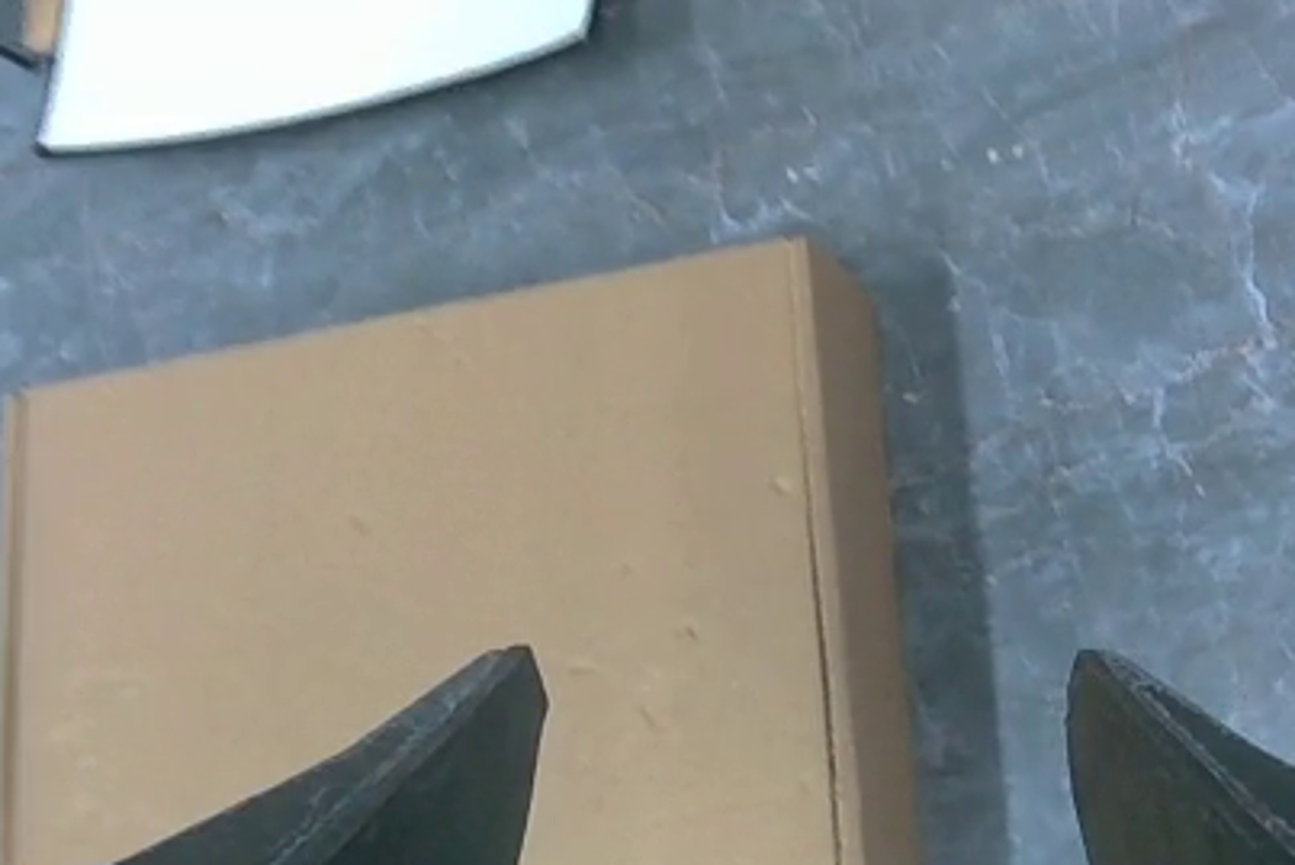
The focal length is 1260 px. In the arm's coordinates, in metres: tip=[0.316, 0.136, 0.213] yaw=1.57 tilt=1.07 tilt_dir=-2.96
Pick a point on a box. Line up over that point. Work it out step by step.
Box: at (612, 471)
Going straight down, the gripper lands at: (1048, 706)
Offset right in the picture ~ -0.097 m
Offset up in the picture ~ 0.059 m
Picture right, in the arm's axes = (cos(yaw), sin(yaw)) = (cos(1.57), sin(1.57)) = (0.001, 1.000)
Picture up, in the arm's axes = (-sin(yaw), cos(yaw)) = (-1.000, 0.001)
Move = offset right * picture right + offset up * picture up = -0.097 * (0.001, 1.000) + 0.059 * (-1.000, 0.001) = (-0.059, -0.097) m
New position = tip + move = (0.316, 0.136) + (-0.059, -0.097) = (0.257, 0.039) m
Length of the move = sqrt((-0.059)**2 + (-0.097)**2) = 0.114 m
Already lined up (within 0.02 m)? 0.114 >= 0.02, so no
